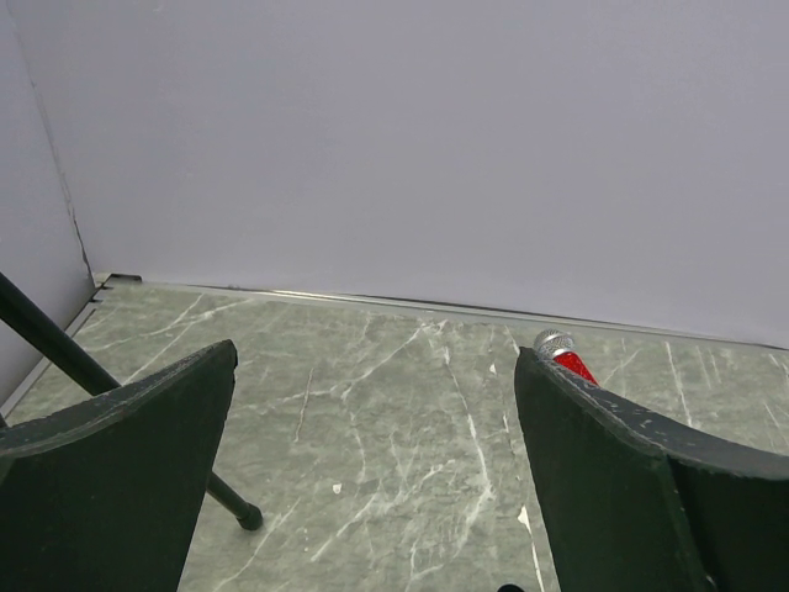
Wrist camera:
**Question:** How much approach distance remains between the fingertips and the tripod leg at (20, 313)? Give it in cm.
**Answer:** about 4.2 centimetres

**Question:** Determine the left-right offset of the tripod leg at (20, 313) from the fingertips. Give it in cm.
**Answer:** 15.4 centimetres to the left

